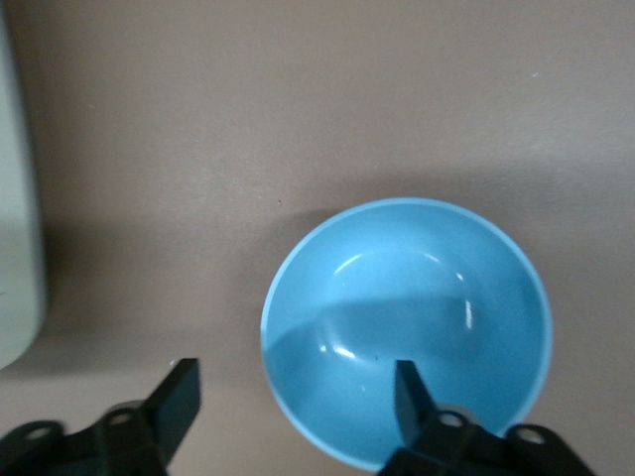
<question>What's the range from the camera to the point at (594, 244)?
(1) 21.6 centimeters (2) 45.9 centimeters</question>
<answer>1</answer>
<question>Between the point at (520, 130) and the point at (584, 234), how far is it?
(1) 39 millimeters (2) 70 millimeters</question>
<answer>2</answer>
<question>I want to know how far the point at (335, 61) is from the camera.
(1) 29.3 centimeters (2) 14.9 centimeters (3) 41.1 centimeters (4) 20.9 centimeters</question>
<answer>4</answer>
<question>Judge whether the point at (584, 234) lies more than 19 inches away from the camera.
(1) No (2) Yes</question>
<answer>1</answer>
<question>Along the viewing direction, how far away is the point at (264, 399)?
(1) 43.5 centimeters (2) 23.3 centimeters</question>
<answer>2</answer>
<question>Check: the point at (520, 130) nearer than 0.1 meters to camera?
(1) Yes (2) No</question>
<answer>2</answer>
